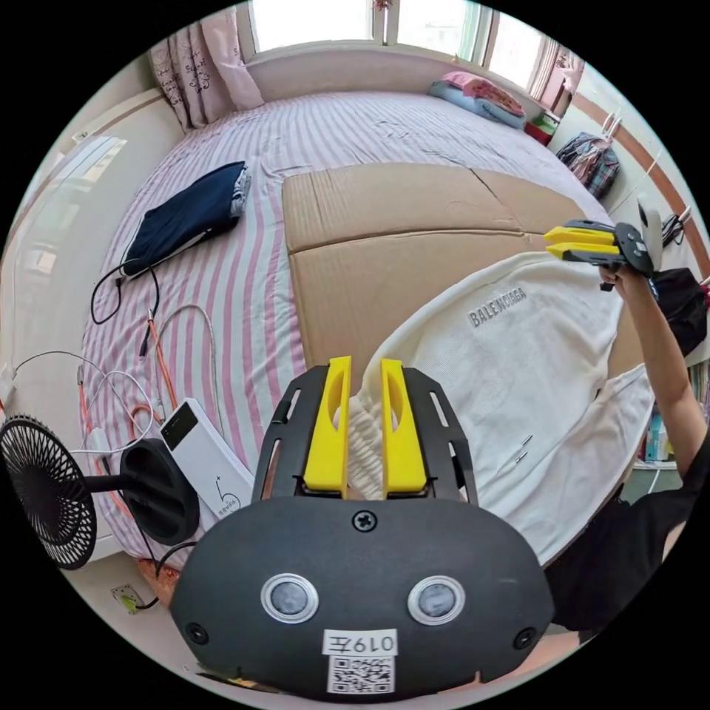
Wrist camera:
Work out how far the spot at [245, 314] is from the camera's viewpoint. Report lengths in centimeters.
about 29.4 cm
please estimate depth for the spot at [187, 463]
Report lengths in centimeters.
about 21.8 cm
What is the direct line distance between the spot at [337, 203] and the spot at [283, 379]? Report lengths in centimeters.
about 34.6 cm
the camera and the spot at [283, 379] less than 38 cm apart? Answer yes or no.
yes
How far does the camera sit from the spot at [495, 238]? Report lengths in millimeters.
about 337 mm
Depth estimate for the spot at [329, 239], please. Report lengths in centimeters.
about 31.8 cm
